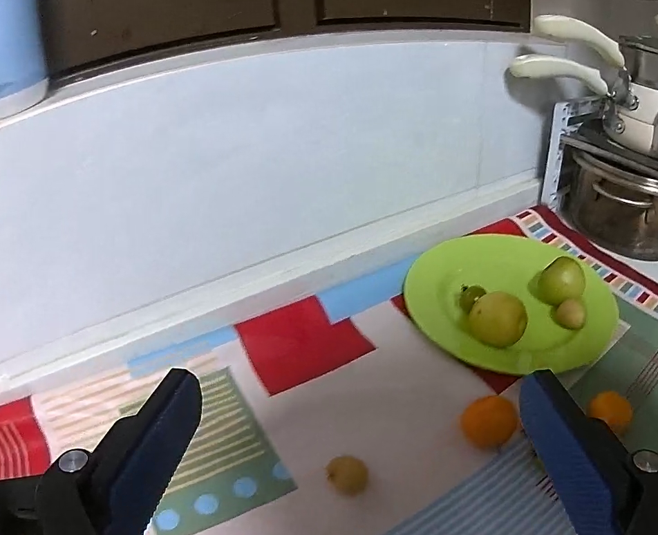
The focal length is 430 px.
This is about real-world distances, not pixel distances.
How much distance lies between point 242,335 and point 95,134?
0.21m

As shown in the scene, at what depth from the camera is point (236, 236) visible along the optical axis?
1.208 feet

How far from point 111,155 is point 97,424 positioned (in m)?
0.22

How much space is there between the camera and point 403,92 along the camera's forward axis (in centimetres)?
38.5

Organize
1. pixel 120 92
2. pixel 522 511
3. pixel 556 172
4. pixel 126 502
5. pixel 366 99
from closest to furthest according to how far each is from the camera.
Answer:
pixel 126 502, pixel 522 511, pixel 120 92, pixel 366 99, pixel 556 172

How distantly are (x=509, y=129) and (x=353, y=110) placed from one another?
0.24 metres

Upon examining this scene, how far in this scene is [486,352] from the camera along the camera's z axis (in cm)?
33.7

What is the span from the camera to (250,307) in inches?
15.27

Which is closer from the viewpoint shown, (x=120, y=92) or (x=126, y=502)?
(x=126, y=502)

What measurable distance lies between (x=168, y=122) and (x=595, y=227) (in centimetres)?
51.0

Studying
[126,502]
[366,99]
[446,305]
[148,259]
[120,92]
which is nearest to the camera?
[126,502]

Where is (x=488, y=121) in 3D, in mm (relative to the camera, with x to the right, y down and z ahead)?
(190, -176, 465)

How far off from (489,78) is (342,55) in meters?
0.20

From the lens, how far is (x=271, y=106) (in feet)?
1.07

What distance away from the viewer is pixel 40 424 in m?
0.29

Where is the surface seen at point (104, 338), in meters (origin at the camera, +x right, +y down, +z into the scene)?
(-0.200, 0.063, 0.337)

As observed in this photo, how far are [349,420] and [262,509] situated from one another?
9.8 centimetres

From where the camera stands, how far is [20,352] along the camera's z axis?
30.0cm

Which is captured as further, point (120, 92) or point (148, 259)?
point (148, 259)

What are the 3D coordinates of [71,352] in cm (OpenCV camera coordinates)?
(-23.1, 7.7, 32.4)

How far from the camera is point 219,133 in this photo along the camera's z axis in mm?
316

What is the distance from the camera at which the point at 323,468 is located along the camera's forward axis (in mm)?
278

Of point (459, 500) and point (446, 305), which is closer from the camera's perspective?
point (459, 500)
